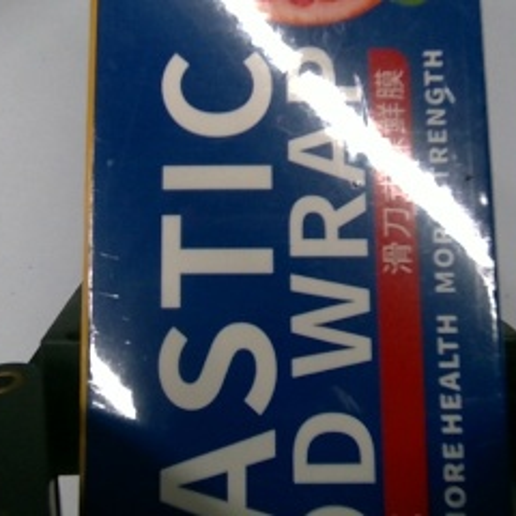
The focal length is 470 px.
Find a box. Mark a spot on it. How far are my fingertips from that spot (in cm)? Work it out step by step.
Where the fingertips would meet: pixel (253, 284), depth ≈ 11.2 cm
Box: pixel (295, 353), depth ≈ 6.7 cm
Forward = object depth - fingertip depth = 6.7 - 11.2 = -4.5 cm
Right of the fingertips ≈ 0.3 cm
Down from the fingertips ≈ 0.7 cm
Straight-line distance = √(forward² + right² + down²) = √((-4.5)² + 0.3² + 0.7²) = 4.6 cm
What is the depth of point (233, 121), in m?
0.071
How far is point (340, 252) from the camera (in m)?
0.068
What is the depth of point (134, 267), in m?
0.070
